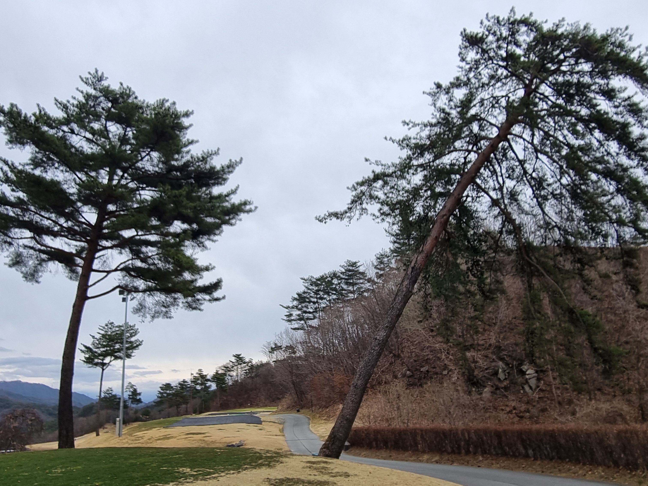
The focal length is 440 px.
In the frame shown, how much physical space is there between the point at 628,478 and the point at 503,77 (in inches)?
403

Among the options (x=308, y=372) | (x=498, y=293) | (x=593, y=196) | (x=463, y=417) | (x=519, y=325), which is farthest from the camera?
(x=308, y=372)

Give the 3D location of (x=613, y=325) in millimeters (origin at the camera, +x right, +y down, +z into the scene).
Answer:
(15056, 4308, 23992)

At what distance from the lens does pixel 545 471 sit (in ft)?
40.3

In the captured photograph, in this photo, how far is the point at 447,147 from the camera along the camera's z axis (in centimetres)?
1227

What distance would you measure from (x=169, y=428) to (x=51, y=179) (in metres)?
20.8

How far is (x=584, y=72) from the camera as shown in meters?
11.6

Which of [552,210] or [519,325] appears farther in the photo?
[519,325]

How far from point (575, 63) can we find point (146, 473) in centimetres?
1342

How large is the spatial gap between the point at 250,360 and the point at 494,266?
63.8 m

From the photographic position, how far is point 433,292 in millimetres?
13744

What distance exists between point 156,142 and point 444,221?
35.0 ft

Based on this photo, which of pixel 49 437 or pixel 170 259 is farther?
pixel 49 437

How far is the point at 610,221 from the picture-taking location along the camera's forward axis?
11144 millimetres

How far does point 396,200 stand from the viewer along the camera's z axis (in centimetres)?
1342

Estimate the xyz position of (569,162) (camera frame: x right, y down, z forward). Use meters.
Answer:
(5.90, -1.95, 11.02)

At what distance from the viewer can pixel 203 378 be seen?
69353 millimetres

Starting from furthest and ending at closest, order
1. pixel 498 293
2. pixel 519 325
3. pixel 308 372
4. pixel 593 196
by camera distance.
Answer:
pixel 308 372 → pixel 519 325 → pixel 498 293 → pixel 593 196

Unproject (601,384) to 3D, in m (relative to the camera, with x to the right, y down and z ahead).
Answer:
(12.48, 6.38, 20.68)

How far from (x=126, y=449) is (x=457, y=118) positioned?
13.0 metres

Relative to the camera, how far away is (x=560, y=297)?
38.1ft

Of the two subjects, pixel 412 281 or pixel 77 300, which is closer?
pixel 412 281

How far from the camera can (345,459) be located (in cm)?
1654
